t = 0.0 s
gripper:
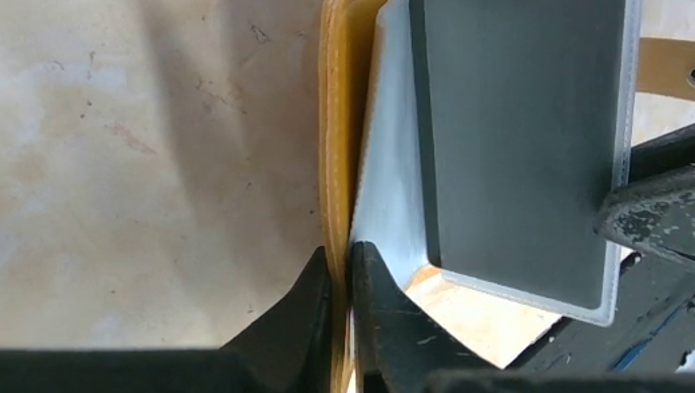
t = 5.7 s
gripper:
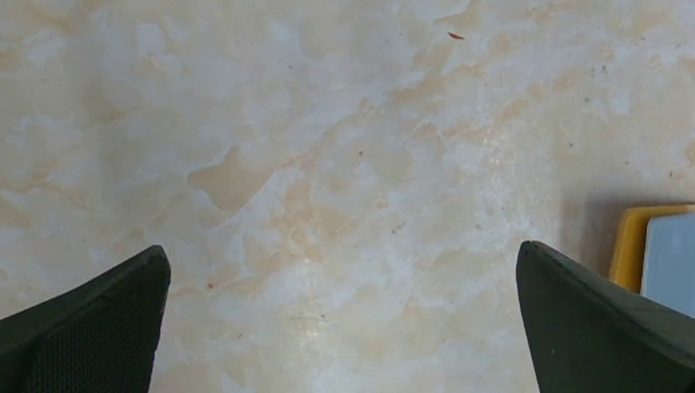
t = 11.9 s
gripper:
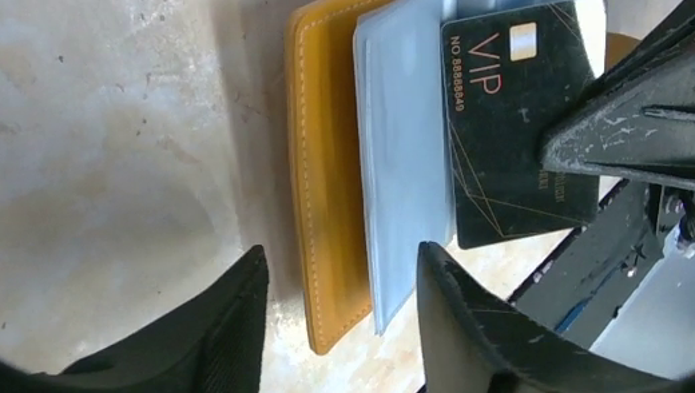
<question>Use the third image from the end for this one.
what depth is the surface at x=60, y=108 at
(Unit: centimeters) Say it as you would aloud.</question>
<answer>Twelve centimetres</answer>
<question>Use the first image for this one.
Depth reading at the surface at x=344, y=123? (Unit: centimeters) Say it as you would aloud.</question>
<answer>Fourteen centimetres</answer>
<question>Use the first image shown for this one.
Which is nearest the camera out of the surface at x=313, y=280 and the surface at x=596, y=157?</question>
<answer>The surface at x=313, y=280</answer>
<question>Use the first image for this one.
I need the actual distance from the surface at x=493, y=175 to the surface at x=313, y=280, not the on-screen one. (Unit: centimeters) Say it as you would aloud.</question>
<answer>Seven centimetres</answer>
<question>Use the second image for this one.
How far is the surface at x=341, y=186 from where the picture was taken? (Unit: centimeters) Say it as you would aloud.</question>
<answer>Thirty centimetres</answer>
